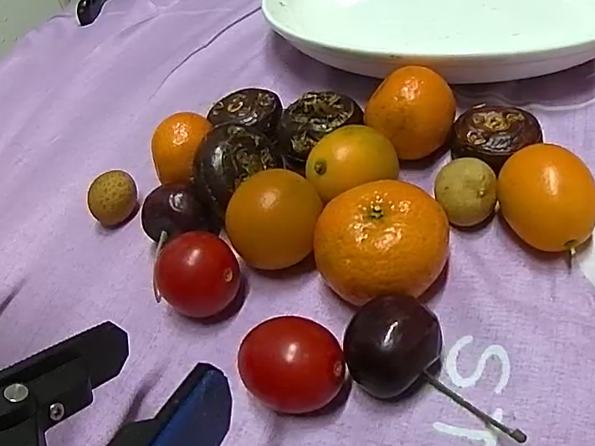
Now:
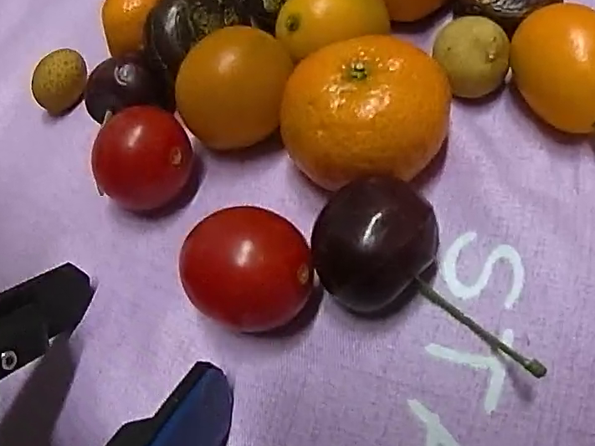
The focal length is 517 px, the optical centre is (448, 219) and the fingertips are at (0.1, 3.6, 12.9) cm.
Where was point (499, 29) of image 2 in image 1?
[487, 168]
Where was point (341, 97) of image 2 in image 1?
[364, 233]
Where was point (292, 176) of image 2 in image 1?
[323, 292]
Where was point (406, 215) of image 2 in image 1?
[416, 323]
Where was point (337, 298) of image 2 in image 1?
[363, 387]
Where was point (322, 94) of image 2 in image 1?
[348, 230]
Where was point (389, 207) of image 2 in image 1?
[403, 317]
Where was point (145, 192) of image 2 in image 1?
[201, 303]
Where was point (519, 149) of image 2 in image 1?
[506, 268]
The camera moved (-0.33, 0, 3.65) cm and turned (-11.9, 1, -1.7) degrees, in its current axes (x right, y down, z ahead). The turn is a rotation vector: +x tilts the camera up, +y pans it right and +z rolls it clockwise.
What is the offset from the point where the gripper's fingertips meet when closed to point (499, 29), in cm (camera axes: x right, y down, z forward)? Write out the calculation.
Match in image 1: (487, 168)
Lens distortion: too large to triangulate
Depth ≈ 15.1 cm
Right of the camera ≈ 1.6 cm
Down from the camera ≈ -5.8 cm
Offset = (right, down, depth) - fingertips = (1.6, -5.8, 15.1) - (0.1, 3.6, 12.9) = (1.5, -9.4, 2.2) cm
Would the fingertips close on that exact spot? no
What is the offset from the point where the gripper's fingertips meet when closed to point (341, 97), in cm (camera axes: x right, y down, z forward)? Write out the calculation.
Match in image 1: (364, 233)
Lens distortion: too large to triangulate
Depth ≈ 11.8 cm
Right of the camera = (x - centre x) · depth / focal length = (341 - 448) · 11.8 / 517 = -2.4 cm
Down from the camera = (y - centre y) · depth / focal length = (97 - 219) · 11.8 / 517 = -2.8 cm
Offset = (right, down, depth) - fingertips = (-2.4, -2.8, 11.8) - (0.1, 3.6, 12.9) = (-2.5, -6.4, -1.1) cm
Would the fingertips close on that exact spot? no
